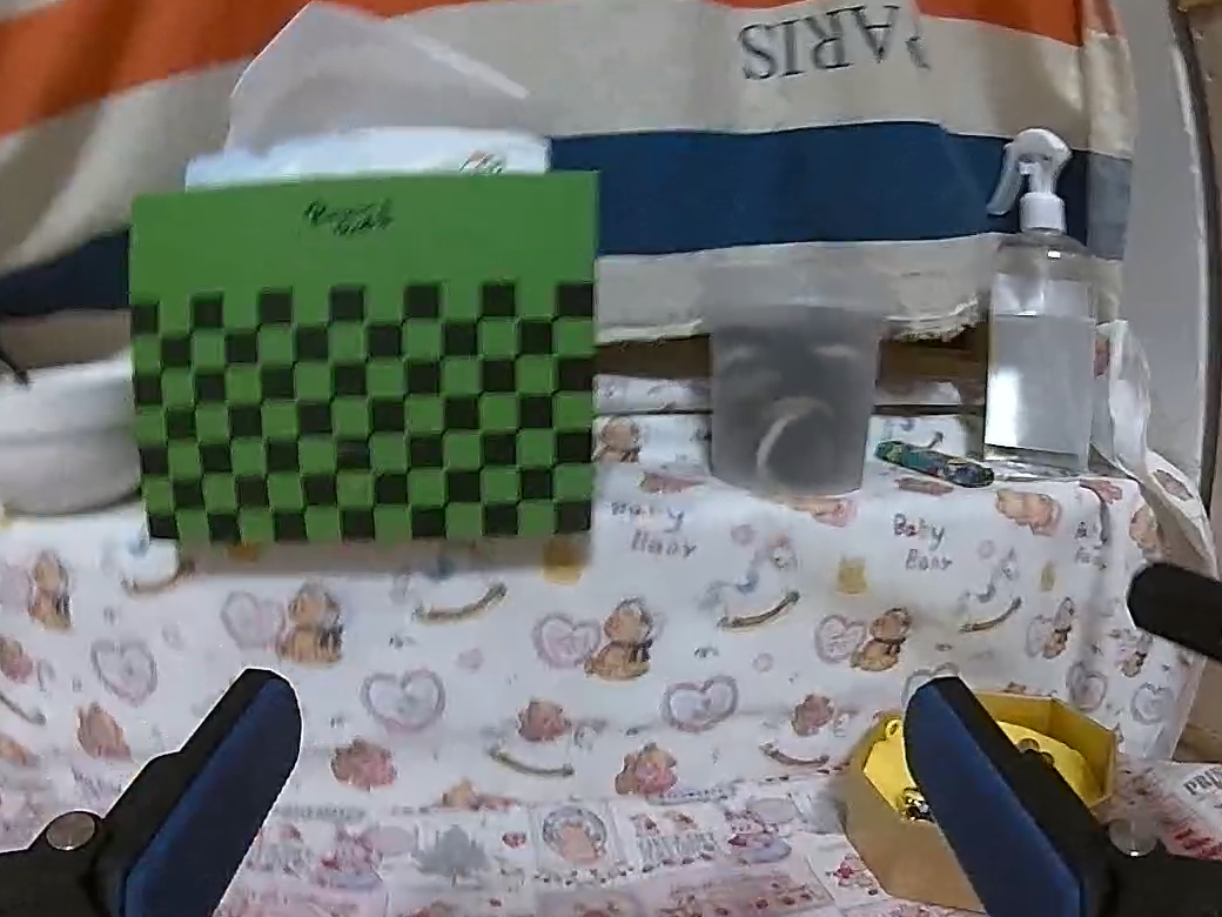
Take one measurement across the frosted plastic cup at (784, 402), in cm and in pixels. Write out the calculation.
True span ≈ 8.0 cm
Endpoints: (710, 402), (874, 402)
Span in pixels = 874 - 710 = 164 px
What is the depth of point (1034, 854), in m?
0.062
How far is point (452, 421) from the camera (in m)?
0.250
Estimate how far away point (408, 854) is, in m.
0.268
